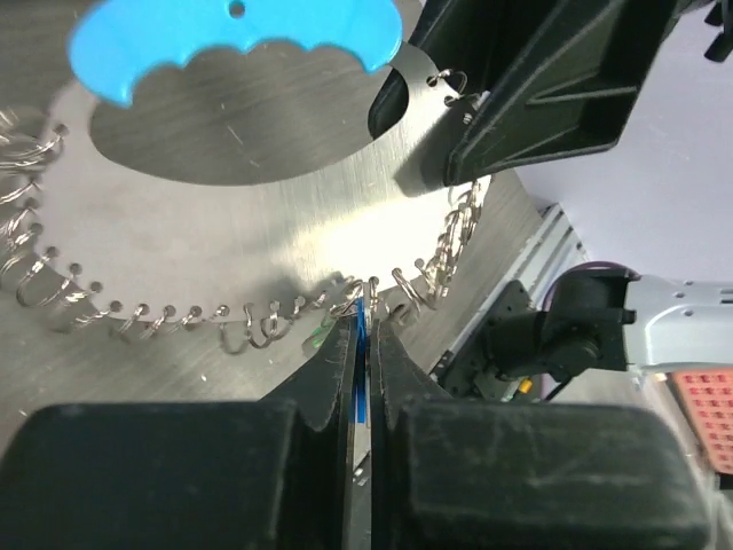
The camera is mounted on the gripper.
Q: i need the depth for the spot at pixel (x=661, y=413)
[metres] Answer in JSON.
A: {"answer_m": 0.721}
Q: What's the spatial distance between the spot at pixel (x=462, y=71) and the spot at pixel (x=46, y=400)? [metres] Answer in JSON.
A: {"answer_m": 0.267}
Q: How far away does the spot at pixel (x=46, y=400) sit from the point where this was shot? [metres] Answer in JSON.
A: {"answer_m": 0.238}
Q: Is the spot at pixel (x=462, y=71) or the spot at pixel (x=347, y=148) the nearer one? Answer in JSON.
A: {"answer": "spot at pixel (x=462, y=71)"}
